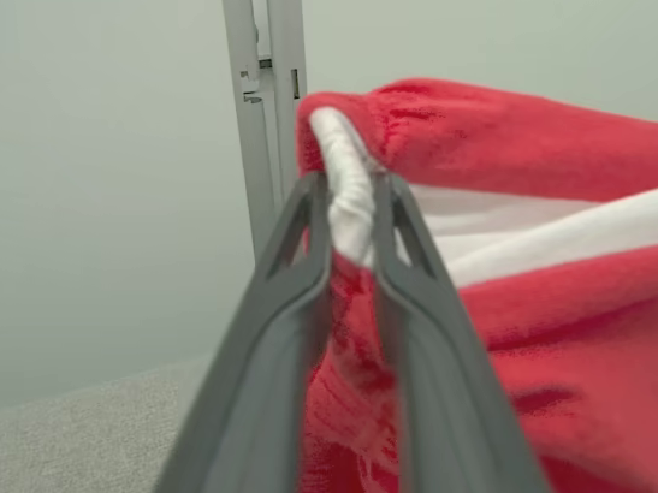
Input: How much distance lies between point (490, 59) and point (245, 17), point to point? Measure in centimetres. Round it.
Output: 31 cm
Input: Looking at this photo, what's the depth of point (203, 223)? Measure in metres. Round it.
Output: 0.70 m
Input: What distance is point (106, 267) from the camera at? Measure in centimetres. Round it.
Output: 68 cm
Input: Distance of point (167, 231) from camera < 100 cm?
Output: Yes
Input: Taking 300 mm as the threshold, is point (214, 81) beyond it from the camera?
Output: Yes
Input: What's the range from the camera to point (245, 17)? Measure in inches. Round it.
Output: 24 in
